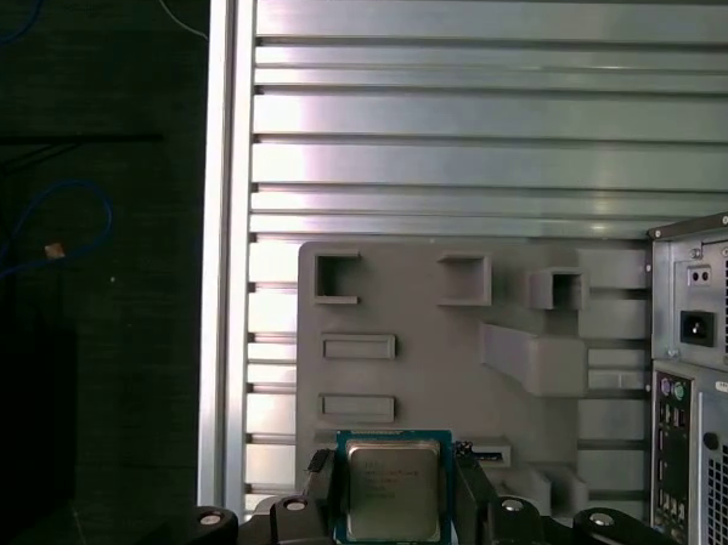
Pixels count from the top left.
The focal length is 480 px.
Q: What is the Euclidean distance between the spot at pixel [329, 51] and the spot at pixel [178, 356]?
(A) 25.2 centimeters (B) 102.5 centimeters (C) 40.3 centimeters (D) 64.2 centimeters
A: B
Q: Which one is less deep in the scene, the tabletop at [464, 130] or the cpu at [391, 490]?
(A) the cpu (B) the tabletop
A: A
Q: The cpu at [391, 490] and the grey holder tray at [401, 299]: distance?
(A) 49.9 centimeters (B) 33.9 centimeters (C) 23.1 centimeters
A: C
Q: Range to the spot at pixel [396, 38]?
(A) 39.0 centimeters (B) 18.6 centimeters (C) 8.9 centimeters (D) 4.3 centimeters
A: A
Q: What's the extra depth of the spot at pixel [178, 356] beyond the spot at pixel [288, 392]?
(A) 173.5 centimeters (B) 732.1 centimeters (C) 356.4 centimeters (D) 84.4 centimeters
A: D
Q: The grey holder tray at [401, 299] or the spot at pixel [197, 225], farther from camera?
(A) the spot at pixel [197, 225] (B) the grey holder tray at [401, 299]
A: A
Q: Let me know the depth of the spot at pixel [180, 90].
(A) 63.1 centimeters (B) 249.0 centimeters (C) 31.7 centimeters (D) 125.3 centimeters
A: D
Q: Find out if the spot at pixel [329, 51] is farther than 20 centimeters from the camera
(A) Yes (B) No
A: A
